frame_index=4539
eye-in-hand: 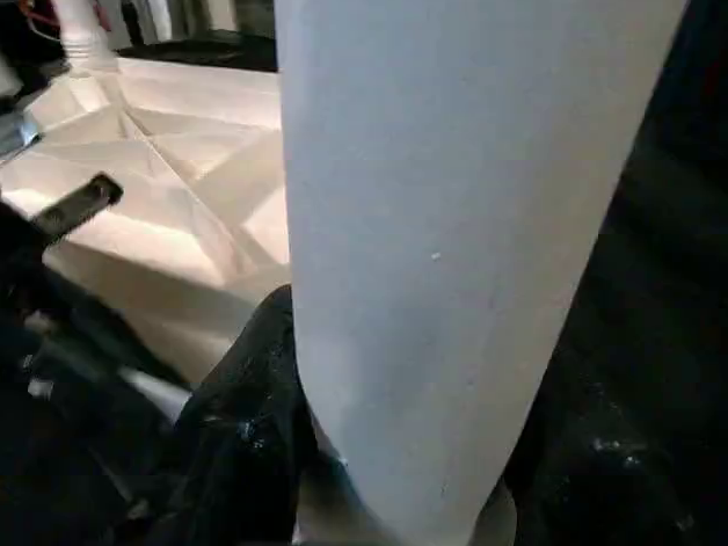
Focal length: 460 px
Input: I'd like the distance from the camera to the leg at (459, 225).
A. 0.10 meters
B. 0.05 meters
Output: B
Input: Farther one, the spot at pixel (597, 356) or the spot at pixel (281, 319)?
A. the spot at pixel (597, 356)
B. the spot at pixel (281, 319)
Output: A
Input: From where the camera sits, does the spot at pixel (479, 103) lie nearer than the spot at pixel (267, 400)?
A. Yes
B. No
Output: A
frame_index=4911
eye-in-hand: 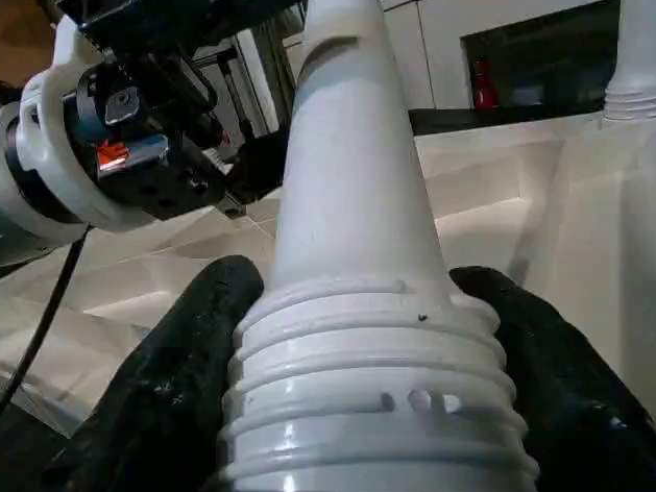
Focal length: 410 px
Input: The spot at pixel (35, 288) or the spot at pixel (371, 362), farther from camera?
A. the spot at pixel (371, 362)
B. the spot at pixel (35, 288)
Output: B
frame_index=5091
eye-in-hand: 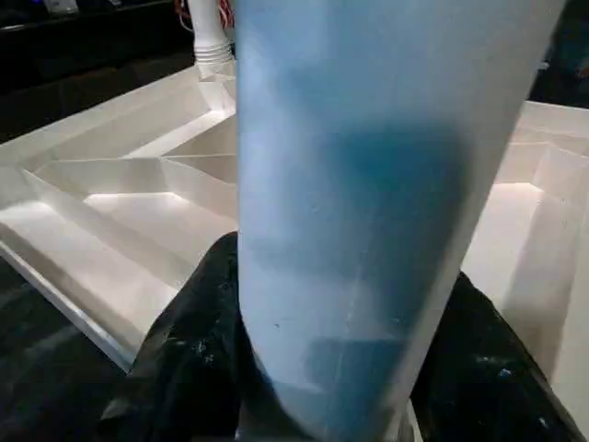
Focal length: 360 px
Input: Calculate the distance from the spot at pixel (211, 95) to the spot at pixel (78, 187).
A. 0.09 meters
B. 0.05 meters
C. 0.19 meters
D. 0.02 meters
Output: C
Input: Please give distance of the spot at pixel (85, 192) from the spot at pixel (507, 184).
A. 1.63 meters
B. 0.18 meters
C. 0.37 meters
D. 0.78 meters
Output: C
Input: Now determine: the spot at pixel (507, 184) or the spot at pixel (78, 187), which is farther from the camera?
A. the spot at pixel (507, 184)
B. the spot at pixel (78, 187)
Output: B
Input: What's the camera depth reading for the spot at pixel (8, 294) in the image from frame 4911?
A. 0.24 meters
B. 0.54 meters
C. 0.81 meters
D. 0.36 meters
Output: D
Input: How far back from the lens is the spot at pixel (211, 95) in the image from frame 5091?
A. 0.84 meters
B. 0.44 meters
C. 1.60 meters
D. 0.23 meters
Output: B
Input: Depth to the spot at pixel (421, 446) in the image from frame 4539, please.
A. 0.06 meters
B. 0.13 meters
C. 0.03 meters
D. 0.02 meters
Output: A
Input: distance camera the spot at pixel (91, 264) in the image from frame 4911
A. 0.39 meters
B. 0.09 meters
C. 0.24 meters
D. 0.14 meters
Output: A
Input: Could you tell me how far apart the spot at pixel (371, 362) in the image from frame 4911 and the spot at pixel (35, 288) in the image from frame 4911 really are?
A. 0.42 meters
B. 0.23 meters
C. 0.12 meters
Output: A
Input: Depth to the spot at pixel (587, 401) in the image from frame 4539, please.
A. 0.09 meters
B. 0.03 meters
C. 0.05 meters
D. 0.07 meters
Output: D
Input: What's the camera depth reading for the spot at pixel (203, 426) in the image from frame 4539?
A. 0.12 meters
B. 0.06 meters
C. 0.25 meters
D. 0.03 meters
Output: B
